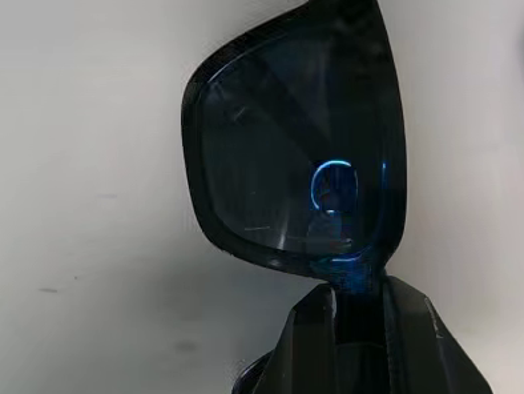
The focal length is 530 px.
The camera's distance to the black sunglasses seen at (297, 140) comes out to 121 millimetres.
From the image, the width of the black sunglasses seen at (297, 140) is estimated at 53 millimetres.
